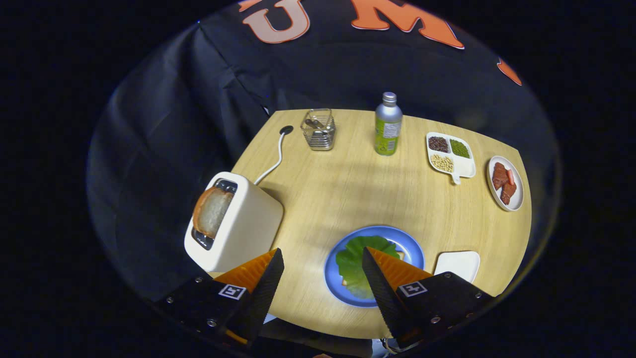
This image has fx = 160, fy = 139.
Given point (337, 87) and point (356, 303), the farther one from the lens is point (337, 87).
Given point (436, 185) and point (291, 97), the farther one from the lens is point (291, 97).
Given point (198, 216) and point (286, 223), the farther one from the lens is point (286, 223).
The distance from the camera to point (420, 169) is 38.5cm.
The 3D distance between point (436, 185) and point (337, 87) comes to 59.1cm.
